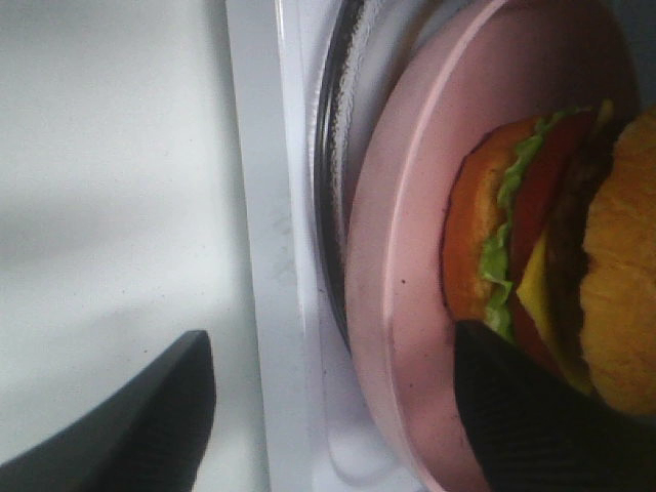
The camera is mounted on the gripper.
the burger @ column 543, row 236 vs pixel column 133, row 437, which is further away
burger @ column 543, row 236
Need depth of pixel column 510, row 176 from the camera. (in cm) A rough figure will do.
18
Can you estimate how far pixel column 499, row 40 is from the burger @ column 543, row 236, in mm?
83
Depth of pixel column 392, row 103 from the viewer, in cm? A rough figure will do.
16
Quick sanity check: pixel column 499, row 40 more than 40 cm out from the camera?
Nope.
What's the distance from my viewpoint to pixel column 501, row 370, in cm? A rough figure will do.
10
